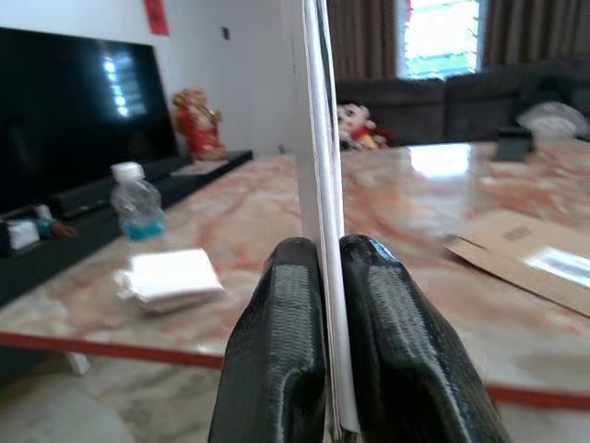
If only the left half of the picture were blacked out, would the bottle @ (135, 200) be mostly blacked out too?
Yes.
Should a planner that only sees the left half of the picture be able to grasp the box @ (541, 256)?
No.
